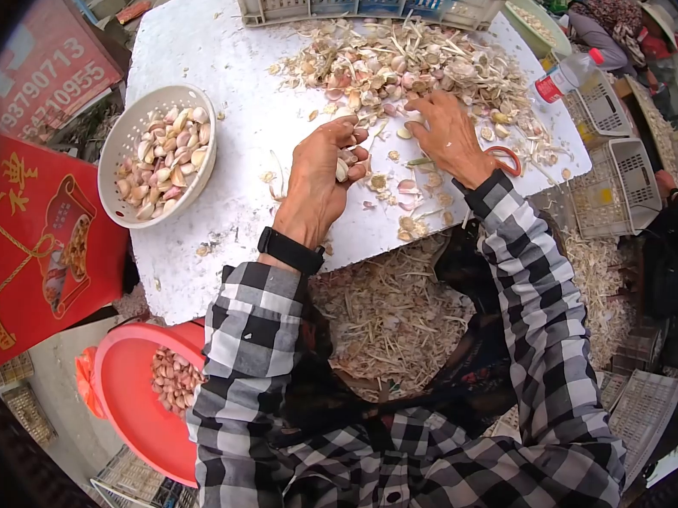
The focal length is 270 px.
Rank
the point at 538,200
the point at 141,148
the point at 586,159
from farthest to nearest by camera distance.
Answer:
the point at 538,200
the point at 586,159
the point at 141,148

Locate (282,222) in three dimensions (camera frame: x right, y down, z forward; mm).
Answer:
(-48, -27, 222)

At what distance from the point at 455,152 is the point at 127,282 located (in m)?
0.634

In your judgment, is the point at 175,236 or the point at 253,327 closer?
the point at 253,327

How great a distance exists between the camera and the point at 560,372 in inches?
6.32

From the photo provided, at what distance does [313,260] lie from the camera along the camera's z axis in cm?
23.8

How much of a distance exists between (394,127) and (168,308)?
0.433 meters

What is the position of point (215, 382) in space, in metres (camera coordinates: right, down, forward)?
(-0.106, 0.109, 0.189)

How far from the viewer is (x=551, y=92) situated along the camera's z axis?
0.325 meters

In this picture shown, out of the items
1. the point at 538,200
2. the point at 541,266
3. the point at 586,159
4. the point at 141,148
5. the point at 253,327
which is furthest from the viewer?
the point at 538,200

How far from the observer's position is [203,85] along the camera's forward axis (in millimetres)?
336

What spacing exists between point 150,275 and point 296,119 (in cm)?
32.2

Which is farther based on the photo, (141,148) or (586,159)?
(586,159)

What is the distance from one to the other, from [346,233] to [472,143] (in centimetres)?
20.1

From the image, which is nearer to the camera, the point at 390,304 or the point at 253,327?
the point at 253,327

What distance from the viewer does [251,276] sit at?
0.219 m

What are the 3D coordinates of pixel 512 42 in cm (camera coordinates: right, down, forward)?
(43.1, -53.7, 39.3)

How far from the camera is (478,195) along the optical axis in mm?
256

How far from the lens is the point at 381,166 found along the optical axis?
360mm

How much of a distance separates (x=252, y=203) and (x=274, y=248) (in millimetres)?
161

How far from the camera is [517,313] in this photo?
0.257 metres

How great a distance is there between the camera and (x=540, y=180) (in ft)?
1.267

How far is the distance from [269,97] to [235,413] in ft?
1.341
